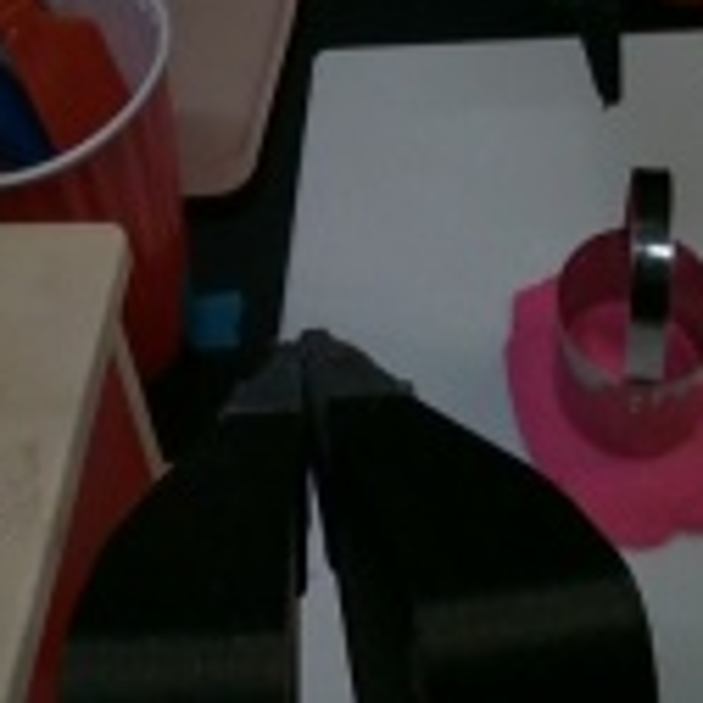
depth from camera for pixel (265, 147)
I need it in m. A rough figure will do. Just the number.
0.44
Find the distance between pixel (265, 426) and the camera. I need it in m. A rough figure will do. Just the number.
0.11
Which one is more in the foreground, pixel (454, 471) or pixel (605, 471)?
pixel (454, 471)
How far into the scene is pixel (259, 64), counting from the camera? I need it in m. A rough figure will do. Just the number.
0.47
Does the gap between the lens and pixel (683, 510) exceed 0.58m? Return a boolean.
False
Pixel (259, 64) to pixel (41, 114), how far? I need it in m. A rough figure will do. Just the number.
0.17
Please estimate how far pixel (605, 471) lies from pixel (265, 426). I need it in m. A rough figure will do. Just the number.
0.23
I want to know how far pixel (683, 510) is from pixel (265, 147). I need it in m. A rough figure will do. Just the number.
0.23
